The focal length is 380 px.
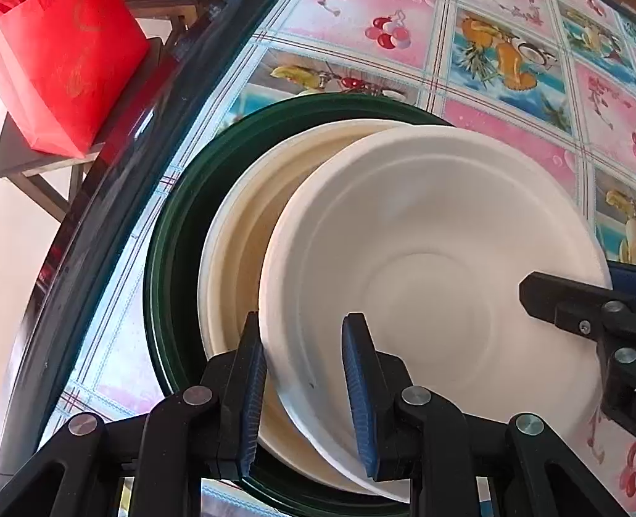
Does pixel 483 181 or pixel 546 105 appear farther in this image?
pixel 546 105

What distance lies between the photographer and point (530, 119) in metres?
0.257

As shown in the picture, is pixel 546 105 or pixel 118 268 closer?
pixel 118 268

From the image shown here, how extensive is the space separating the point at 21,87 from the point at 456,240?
534 mm

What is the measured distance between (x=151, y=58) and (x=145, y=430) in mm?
682

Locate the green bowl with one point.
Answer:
[171, 239]

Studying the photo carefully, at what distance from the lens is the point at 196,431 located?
0.070 m

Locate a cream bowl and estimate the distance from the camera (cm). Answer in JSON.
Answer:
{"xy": [239, 226], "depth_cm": 12.4}

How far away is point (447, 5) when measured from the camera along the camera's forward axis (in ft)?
0.979

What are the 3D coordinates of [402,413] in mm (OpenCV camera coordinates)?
(18, 33, 75)

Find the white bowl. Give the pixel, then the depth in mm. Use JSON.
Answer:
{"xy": [431, 276], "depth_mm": 153}

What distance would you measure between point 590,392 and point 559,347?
0.083 feet

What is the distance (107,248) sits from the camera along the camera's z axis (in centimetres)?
19.9

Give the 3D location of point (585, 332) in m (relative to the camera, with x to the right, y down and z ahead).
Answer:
(0.090, 0.026, 0.104)

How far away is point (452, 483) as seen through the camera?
2.16 inches

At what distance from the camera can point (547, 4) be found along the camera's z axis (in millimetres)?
332

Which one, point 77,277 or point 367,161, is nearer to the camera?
point 367,161

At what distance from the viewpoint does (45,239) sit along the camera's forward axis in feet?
2.957

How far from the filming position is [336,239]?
13.1cm

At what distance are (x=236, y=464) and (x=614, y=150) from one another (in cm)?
37.3
